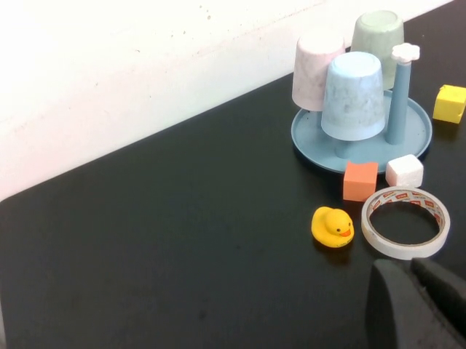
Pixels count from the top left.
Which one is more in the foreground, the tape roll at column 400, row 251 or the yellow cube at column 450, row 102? The tape roll is the nearer one.
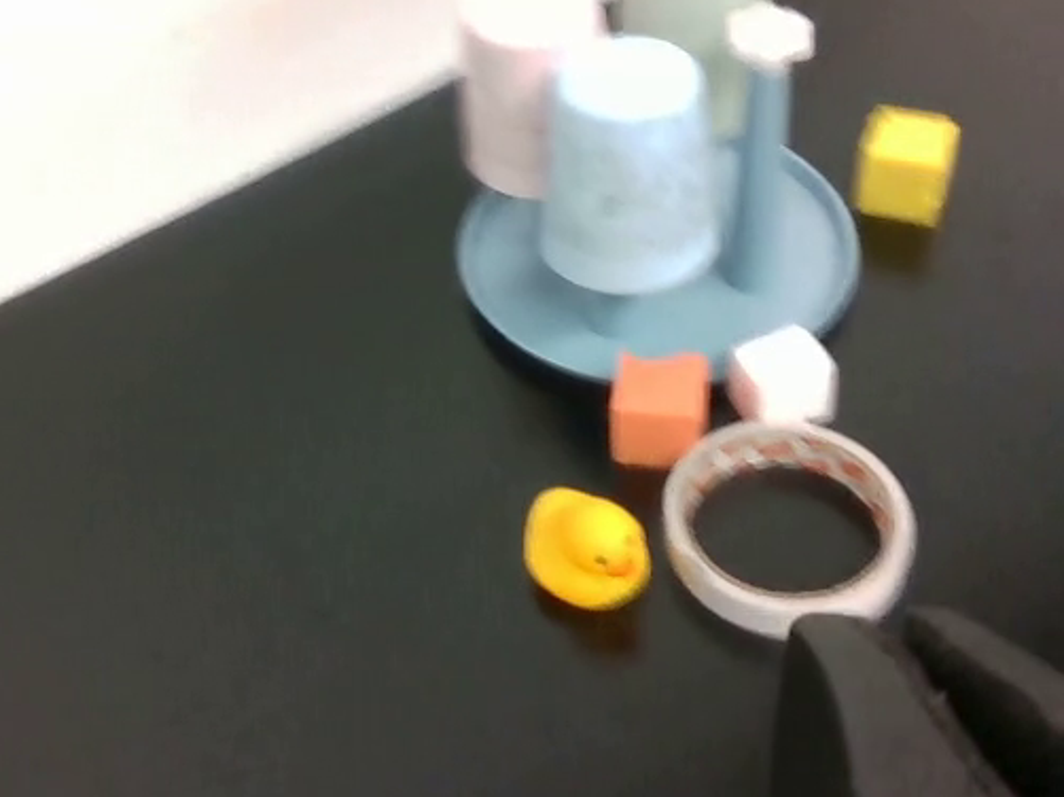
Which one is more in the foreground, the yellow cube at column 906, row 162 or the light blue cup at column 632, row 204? The light blue cup is the nearer one.
